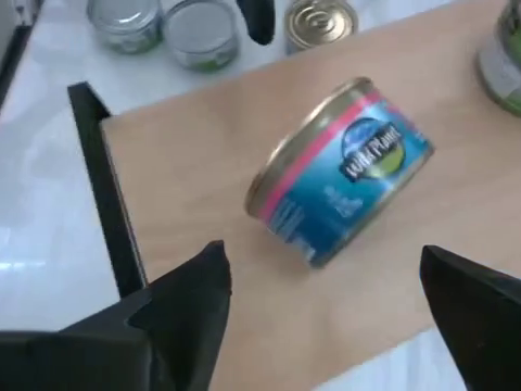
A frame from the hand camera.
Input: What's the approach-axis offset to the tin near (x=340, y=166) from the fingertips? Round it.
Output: 3 centimeters
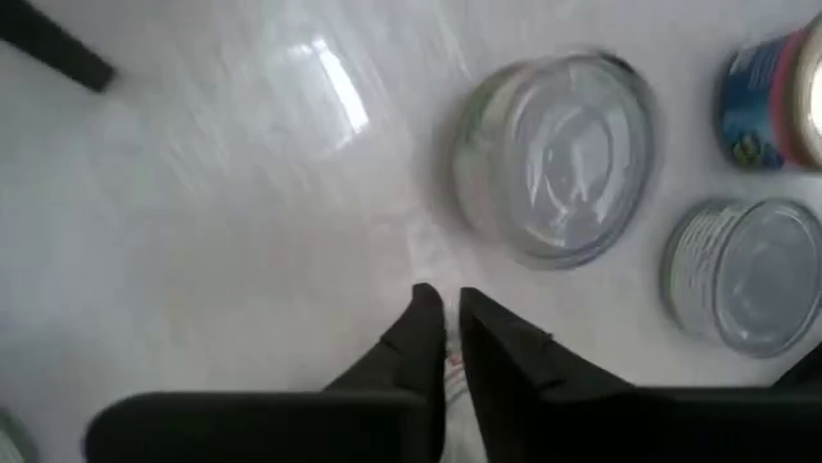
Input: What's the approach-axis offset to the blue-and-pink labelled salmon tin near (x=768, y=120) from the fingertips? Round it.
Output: 11 centimeters
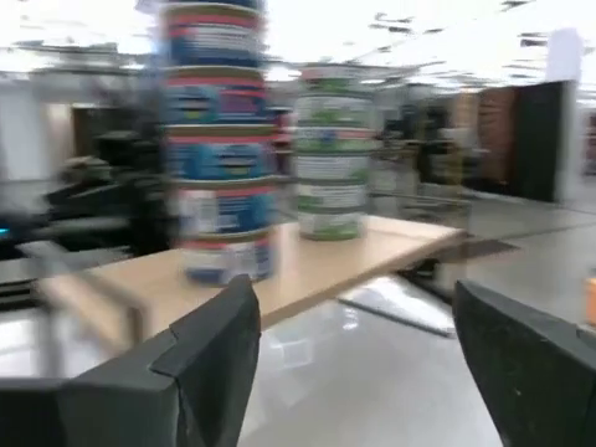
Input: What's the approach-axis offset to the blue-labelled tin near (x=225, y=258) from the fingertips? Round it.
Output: 19 centimeters
